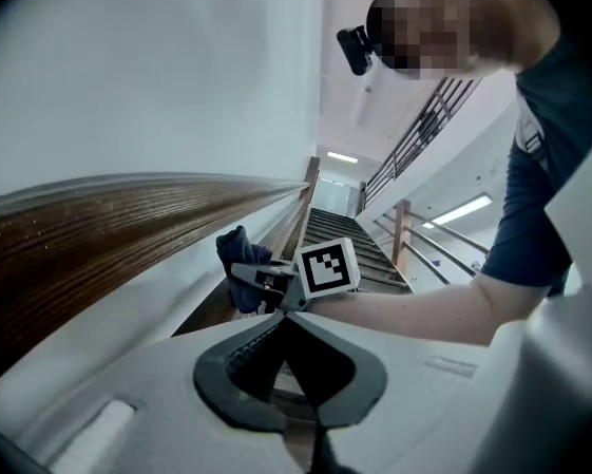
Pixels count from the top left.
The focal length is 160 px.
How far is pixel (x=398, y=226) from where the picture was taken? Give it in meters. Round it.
2.0m.
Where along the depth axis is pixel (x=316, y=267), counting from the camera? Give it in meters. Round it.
0.2m.
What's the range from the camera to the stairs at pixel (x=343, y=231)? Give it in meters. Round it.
2.8m.
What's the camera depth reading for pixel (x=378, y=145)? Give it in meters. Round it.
4.5m.
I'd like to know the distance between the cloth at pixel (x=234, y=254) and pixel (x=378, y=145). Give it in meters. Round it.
5.9m.
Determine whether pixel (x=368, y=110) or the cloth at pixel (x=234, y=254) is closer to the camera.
The cloth at pixel (x=234, y=254).
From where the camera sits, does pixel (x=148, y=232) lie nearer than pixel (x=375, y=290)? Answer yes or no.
Yes.
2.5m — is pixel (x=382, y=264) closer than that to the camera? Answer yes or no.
Yes.
